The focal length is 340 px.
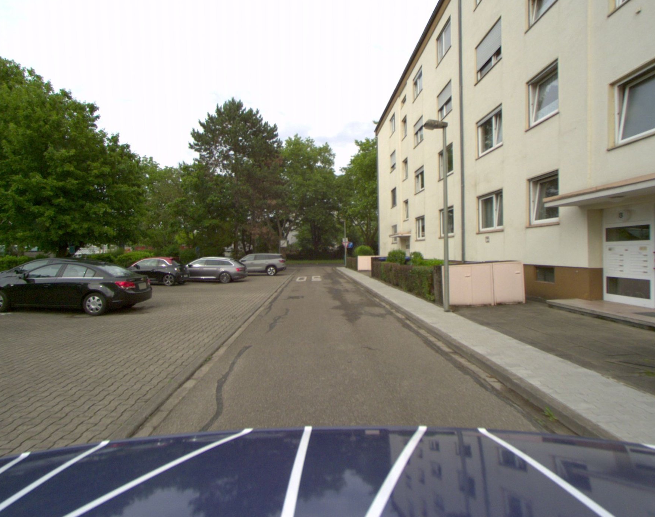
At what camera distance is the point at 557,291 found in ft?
29.4

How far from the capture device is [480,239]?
1273 cm

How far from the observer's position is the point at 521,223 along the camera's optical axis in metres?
10.3

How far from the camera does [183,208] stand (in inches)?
1053

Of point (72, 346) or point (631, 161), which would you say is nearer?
point (72, 346)

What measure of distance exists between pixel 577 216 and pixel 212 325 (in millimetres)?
8892

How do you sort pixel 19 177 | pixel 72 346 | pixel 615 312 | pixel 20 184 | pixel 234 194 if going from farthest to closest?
1. pixel 234 194
2. pixel 19 177
3. pixel 20 184
4. pixel 615 312
5. pixel 72 346

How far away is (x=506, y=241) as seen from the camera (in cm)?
1109

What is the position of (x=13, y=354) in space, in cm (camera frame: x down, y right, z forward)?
(171, -562, 571)

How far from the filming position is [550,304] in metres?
9.18

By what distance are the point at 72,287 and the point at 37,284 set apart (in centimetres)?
101

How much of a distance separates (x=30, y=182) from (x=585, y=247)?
64.5ft

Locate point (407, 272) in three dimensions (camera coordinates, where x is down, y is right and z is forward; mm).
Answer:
(492, 2703, 11891)

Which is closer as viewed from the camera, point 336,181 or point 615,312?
point 615,312

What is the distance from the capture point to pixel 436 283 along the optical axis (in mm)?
9015

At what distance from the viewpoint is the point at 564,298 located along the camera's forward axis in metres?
8.68

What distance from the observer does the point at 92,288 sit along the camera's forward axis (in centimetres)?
877

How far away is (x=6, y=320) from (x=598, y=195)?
13.9 meters

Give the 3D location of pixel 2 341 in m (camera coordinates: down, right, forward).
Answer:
(1.69, -6.66, 6.52)

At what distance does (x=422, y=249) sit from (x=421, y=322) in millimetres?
12354

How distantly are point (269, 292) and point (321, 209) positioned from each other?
3687 cm

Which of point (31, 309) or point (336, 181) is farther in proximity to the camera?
point (336, 181)

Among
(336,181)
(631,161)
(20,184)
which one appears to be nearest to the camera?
(631,161)
